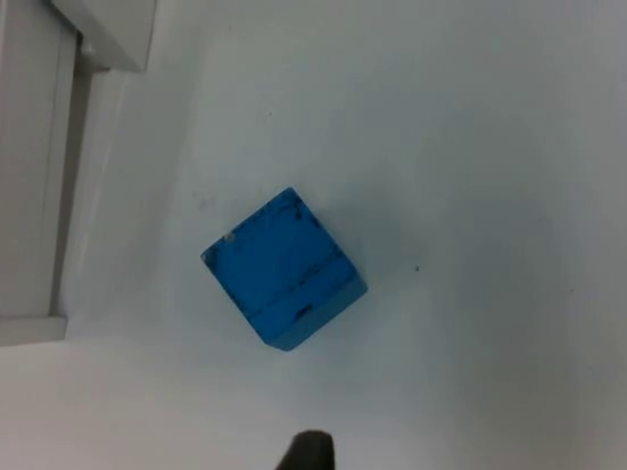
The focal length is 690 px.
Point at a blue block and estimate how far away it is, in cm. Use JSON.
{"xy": [279, 266], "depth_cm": 28.9}
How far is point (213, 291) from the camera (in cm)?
34.0
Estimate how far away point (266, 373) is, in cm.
33.1
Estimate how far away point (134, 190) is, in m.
0.353
